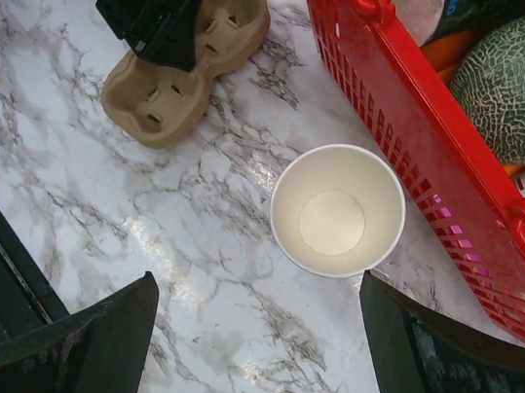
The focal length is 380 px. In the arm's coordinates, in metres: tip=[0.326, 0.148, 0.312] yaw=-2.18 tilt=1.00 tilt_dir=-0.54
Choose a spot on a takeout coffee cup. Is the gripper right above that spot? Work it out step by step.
Takeout coffee cup: pixel (339, 199)
Spot straight below the gripper: (295, 285)
Gap right in the picture: about 0.047 m
Gap up in the picture: about 0.078 m
Picture right, in the arm's axes = (cos(yaw), sin(yaw)) = (cos(-2.18), sin(-2.18)) = (-0.572, -0.820)
Picture up, in the arm's axes = (-sin(yaw), cos(yaw)) = (0.820, -0.572)
Move = gap right * picture right + gap up * picture up = 0.047 * (-0.572, -0.820) + 0.078 * (0.820, -0.572) = (0.037, -0.083) m
Target = tip + move = (0.326, 0.148) + (0.037, -0.083) = (0.363, 0.065) m
Distance to move = sqrt(0.037^2 + (-0.083)^2) = 0.091 m
Lined up (within 0.02 m)? 0.091 >= 0.02, so no
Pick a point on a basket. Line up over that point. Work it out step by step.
Basket: pixel (497, 238)
Spot straight below the gripper: (295, 285)
Gap right in the picture: about 0.148 m
Gap up in the picture: about 0.030 m
Picture right, in the arm's axes = (cos(yaw), sin(yaw)) = (cos(-2.18), sin(-2.18)) = (-0.572, -0.820)
Picture up, in the arm's axes = (-sin(yaw), cos(yaw)) = (0.820, -0.572)
Move = gap right * picture right + gap up * picture up = 0.148 * (-0.572, -0.820) + 0.030 * (0.820, -0.572) = (-0.060, -0.139) m
Target = tip + move = (0.326, 0.148) + (-0.060, -0.139) = (0.266, 0.009) m
Distance to move = sqrt((-0.060)^2 + (-0.139)^2) = 0.151 m
Lined up before the move (within 0.02 m)? 0.151 >= 0.02, so no
